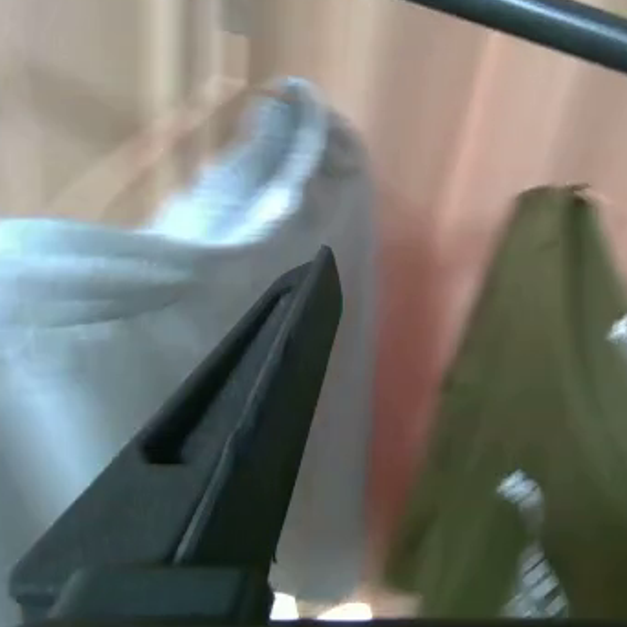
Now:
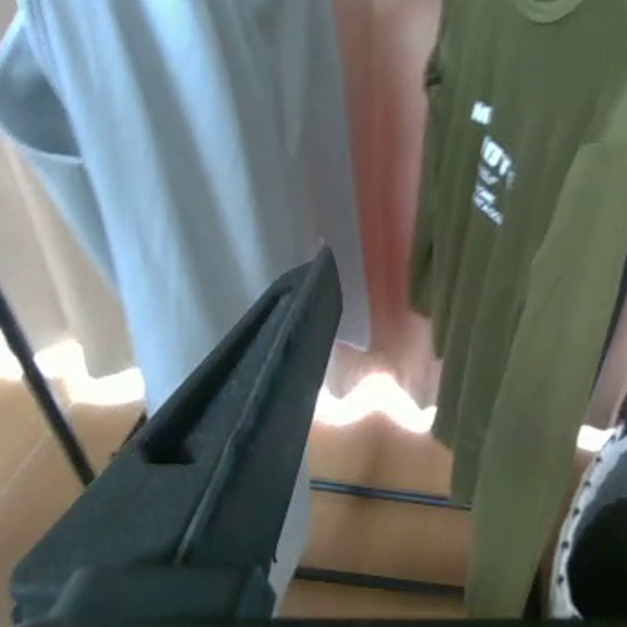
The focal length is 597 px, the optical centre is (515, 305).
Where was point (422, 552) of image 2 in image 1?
out of view
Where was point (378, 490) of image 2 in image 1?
out of view
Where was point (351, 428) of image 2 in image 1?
out of view
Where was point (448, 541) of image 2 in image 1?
out of view
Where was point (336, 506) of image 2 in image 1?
out of view
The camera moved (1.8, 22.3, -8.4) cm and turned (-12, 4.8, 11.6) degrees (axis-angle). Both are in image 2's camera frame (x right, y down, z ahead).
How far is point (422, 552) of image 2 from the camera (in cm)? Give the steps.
In image 1: out of view, so can't triangulate
Depth ≈ 98.6 cm
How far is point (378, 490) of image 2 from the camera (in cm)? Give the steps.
In image 1: out of view, so can't triangulate
Depth ≈ 104.5 cm
